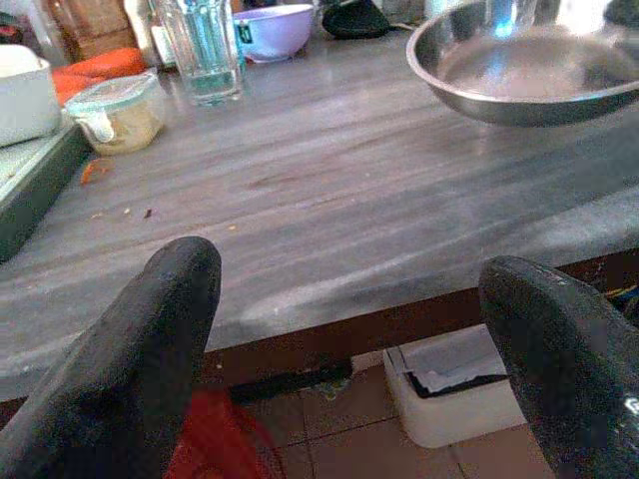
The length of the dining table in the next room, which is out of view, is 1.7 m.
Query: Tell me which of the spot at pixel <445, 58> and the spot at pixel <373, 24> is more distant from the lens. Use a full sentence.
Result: Checking the spot at pixel <445, 58> against the spot at pixel <373, 24>, the farther from the camera turns out to be the spot at pixel <373, 24>.
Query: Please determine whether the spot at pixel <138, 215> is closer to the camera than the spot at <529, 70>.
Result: yes
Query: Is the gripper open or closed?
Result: It is open
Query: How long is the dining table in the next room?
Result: 1.7 m
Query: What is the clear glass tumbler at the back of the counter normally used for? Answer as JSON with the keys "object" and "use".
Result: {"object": "glass tumbler", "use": "holding drinks"}
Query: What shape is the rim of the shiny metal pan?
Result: Round
